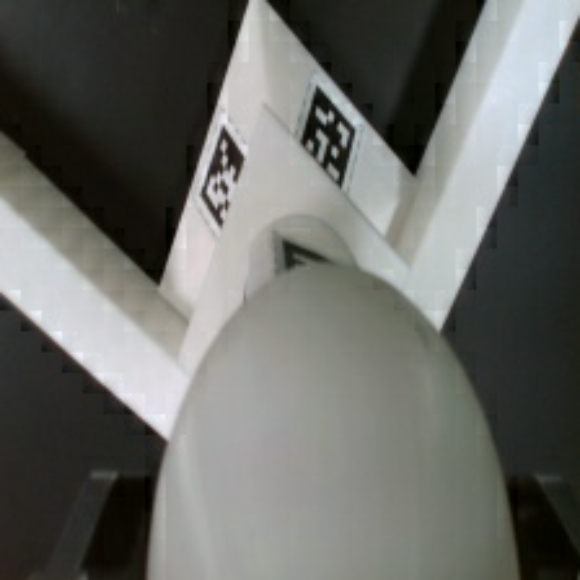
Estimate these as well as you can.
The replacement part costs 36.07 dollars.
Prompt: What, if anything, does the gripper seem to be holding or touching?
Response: It seems to have a smooth, pale grey rounded object between its fingers, though the contact isn't clearly visible.

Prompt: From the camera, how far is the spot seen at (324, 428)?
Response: 0.06 m

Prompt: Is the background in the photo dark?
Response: Yes, the background is dark.

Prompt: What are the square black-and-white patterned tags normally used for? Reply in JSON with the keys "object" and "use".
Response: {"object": "square black-and-white patterned tag", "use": "helping a camera identify something and track its position"}

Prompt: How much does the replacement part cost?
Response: The replacement part costs 36.07 dollars.

